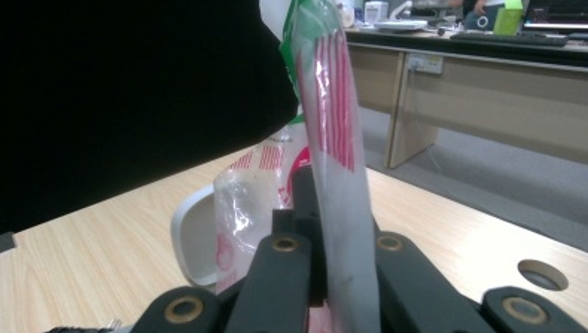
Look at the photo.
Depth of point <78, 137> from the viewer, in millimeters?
Point <78, 137> sits about 560 millimeters away.
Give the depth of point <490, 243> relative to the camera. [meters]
Point <490, 243> sits about 0.439 meters away.
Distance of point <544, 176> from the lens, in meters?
Maybe 1.928 meters.
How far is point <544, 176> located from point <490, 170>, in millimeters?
Looks like 287 millimeters.
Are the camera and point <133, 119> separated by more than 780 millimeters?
no
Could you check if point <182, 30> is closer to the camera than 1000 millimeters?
yes
